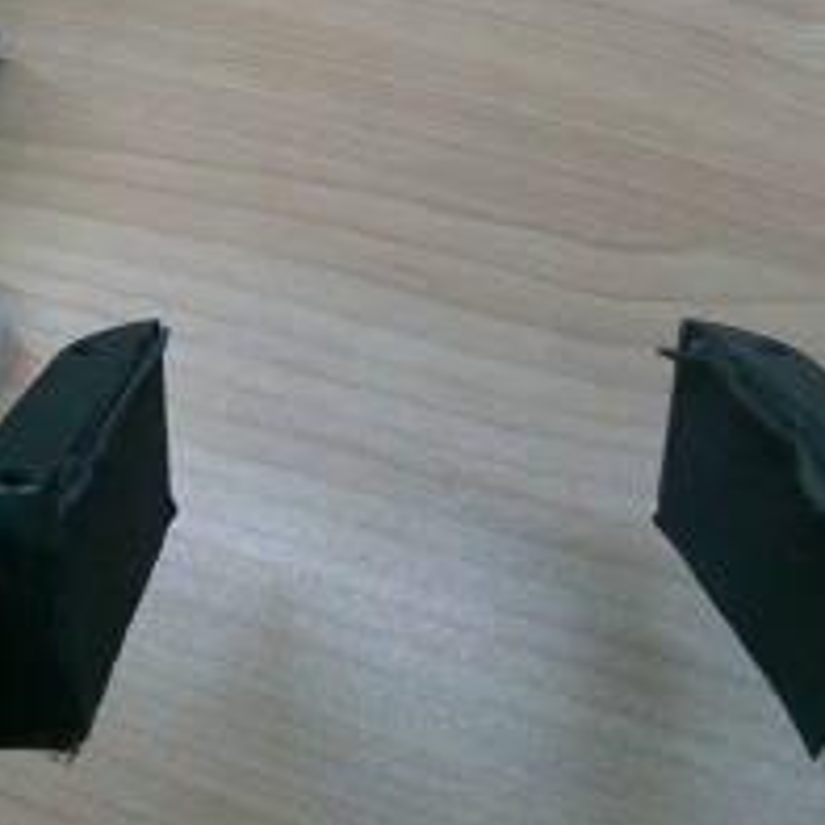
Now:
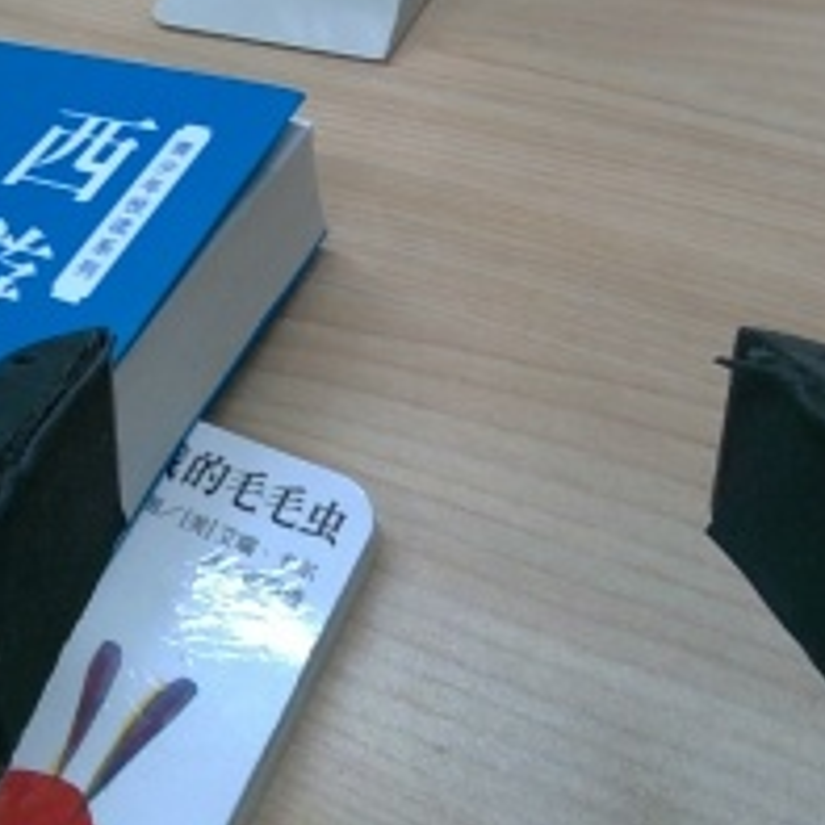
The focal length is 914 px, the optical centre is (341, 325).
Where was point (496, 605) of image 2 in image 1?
hidden
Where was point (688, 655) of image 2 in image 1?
[326, 447]
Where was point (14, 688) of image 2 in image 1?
on the gripper
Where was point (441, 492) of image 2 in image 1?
[90, 300]
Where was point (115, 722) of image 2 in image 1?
out of view
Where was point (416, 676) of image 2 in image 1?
hidden
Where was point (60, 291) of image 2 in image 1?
out of view
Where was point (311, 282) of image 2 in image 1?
out of view
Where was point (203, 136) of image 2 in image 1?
out of view
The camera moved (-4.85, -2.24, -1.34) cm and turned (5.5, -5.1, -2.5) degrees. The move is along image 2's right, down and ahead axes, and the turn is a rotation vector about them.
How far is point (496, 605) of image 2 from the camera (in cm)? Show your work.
Same point in image 1: hidden, so can't triangulate
Depth by eye ~ 16.0 cm
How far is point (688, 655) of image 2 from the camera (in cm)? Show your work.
Same point in image 1: (326, 447)
Lens distortion: small
Corrected for the turn = (326, 447) rotated by (-5.5, 5.1, 2.5) degrees = (401, 539)
Parallax in x = 401 - 688 = -287 px
Pixels from centre = 401 - 341 = 60 px
Depth = (focal length * move right - pixels from centre * move ahead) / parallax = (914 * (-4.85) - 60 * (-1.34)) / (-287) = (-4432.9 - (-80.4)) / (-287) = -4352.5 / (-287) = 15.2 cm
